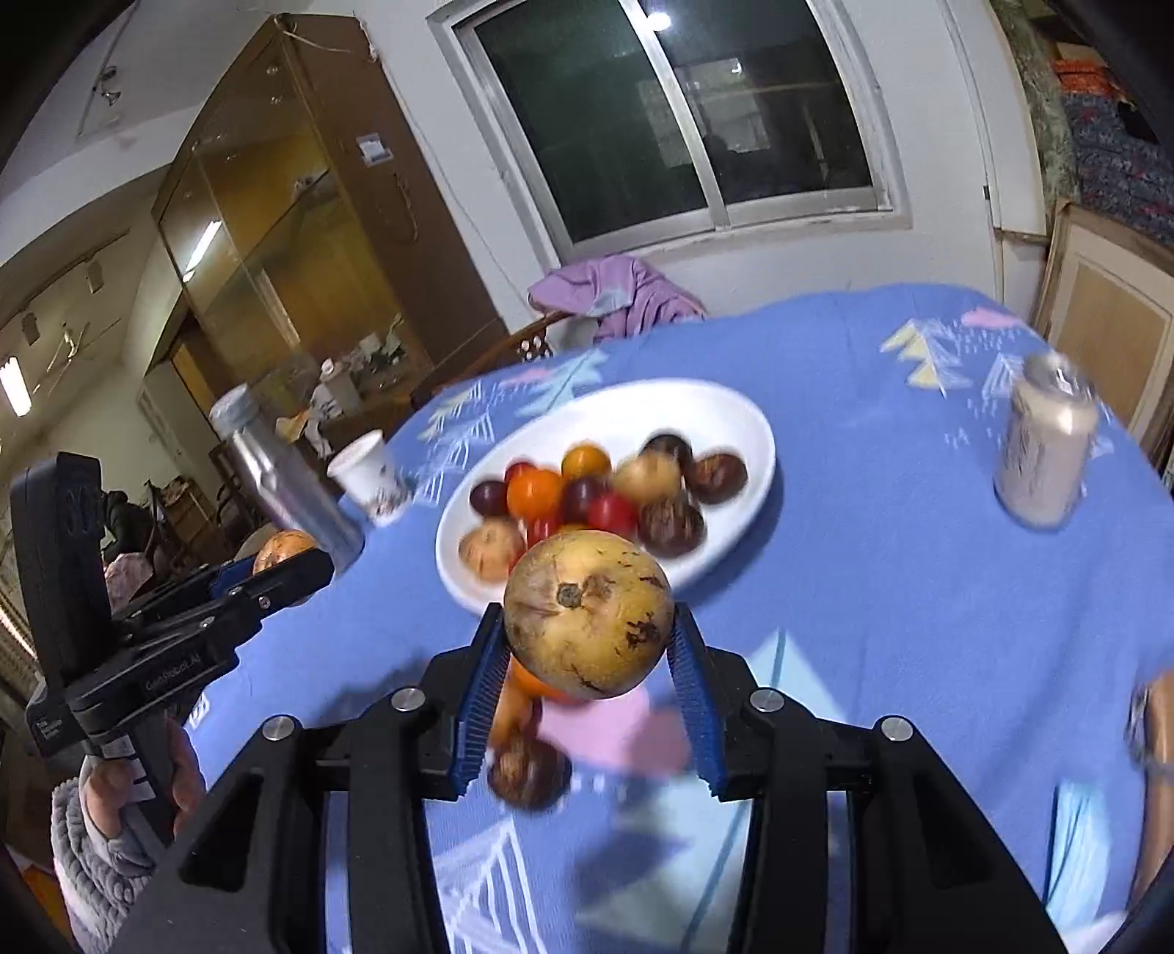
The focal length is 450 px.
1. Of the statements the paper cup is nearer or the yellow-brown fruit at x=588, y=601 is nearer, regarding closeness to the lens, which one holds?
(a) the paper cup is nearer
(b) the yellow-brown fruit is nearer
b
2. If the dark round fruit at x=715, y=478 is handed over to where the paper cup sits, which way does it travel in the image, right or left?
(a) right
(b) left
b
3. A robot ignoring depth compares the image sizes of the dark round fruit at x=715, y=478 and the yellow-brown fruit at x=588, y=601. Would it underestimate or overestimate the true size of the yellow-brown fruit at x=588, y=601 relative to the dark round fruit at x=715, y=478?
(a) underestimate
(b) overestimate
b
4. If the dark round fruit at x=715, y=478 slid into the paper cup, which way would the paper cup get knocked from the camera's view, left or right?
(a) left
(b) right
a
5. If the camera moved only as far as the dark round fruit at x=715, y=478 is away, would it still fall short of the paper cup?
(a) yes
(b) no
a
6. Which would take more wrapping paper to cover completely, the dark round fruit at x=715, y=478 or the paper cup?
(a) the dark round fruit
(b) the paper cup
b
